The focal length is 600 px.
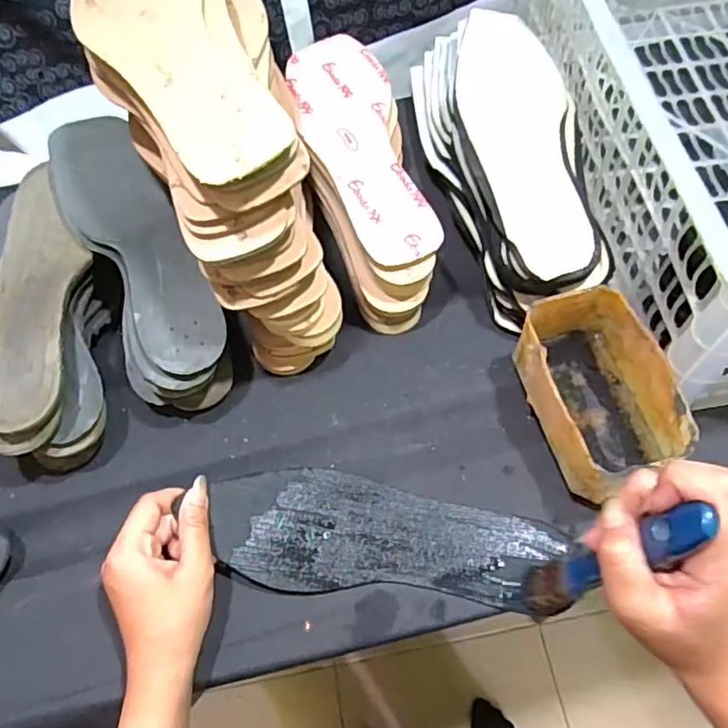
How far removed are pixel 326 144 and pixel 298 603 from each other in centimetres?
33.7

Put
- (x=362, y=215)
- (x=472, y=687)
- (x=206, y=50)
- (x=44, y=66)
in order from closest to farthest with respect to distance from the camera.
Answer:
(x=206, y=50)
(x=362, y=215)
(x=44, y=66)
(x=472, y=687)

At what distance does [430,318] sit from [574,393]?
0.123m

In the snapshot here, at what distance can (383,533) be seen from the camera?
1.318 ft

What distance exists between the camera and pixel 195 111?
0.323 m

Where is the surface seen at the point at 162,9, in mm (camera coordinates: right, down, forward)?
(-120, -211, 359)

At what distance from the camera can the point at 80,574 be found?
403 mm

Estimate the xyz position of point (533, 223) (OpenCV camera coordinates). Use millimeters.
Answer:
(121, -100, 428)

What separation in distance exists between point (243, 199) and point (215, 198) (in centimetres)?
1.5

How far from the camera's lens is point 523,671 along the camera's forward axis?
3.714ft

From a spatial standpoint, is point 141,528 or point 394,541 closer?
point 141,528

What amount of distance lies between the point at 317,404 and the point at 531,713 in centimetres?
95.4

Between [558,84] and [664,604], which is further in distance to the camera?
[558,84]

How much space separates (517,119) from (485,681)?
3.378ft

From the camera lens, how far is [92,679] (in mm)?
385

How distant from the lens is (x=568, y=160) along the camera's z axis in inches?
17.79

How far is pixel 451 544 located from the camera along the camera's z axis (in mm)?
394

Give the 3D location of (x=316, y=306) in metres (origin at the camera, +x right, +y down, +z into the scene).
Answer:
(-0.033, -0.040, 0.418)

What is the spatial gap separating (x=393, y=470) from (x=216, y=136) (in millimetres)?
243

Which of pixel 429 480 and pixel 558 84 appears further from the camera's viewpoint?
pixel 558 84

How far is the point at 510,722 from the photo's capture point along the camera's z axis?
1.086 m

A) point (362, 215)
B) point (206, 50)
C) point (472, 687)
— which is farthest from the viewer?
point (472, 687)

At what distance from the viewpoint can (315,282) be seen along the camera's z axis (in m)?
0.404
